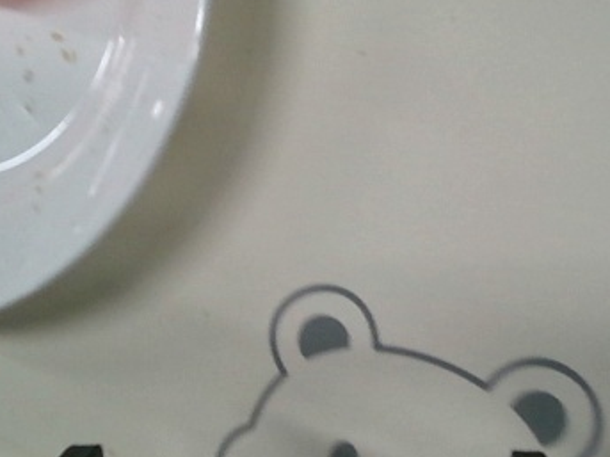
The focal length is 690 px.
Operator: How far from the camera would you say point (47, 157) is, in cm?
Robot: around 23.8 centimeters
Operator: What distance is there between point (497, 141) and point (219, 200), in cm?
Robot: around 9.1 centimeters
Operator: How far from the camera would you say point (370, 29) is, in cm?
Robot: around 21.2 centimeters
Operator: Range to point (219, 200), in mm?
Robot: around 229 millimeters
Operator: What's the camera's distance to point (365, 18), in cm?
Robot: around 21.2 centimeters
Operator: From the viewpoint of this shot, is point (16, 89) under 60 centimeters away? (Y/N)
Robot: Y
